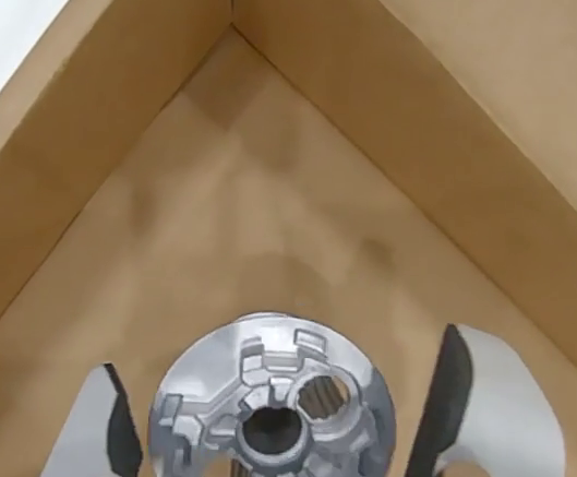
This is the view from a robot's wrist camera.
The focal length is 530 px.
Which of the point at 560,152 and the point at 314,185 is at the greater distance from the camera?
the point at 314,185
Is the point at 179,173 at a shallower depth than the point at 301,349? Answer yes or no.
no
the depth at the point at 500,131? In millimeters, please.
about 112 mm
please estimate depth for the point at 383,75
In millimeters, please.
about 130 mm
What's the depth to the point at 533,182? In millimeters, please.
about 118 mm
